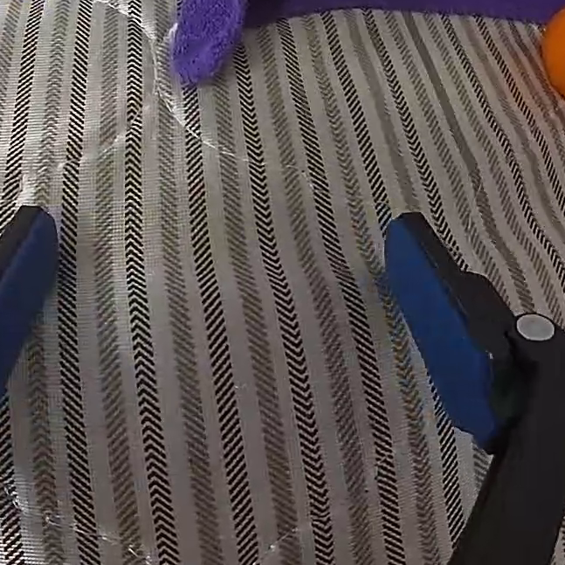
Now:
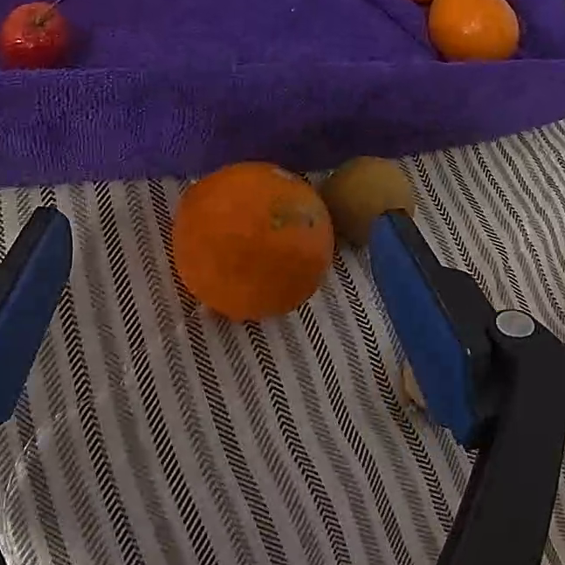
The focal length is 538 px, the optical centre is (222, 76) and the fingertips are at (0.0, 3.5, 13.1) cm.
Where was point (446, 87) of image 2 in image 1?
out of view
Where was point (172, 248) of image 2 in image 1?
[538, 60]
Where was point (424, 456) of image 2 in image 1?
out of view
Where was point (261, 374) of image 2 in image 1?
out of view
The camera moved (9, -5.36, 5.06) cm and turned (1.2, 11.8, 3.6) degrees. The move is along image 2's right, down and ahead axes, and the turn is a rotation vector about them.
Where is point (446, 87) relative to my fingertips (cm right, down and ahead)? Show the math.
Match in image 1: out of view, so can't triangulate
Estimated depth: about 16.4 cm
Right of the camera: about 7.3 cm
Down from the camera: about 0.4 cm
Offset = (right, down, depth) - fingertips = (7.3, 0.4, 16.4) - (0.0, 3.5, 13.1) = (7.3, -3.1, 3.3) cm
Would the fingertips close on that exact spot? no
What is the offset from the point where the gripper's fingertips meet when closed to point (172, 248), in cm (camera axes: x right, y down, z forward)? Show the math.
Match in image 1: (538, 60)
Lens distortion: too large to triangulate
Estimated depth: about 13.0 cm
Right of the camera = (x - centre x) * depth / focal length = (172 - 222) * 13.0 / 538 = -1.2 cm
Down from the camera = (y - centre y) * depth / focal length = (248 - 76) * 13.0 / 538 = 4.2 cm
Offset = (right, down, depth) - fingertips = (-1.2, 4.2, 13.0) - (0.0, 3.5, 13.1) = (-1.2, 0.7, -0.1) cm
Would the fingertips close on that exact spot? yes
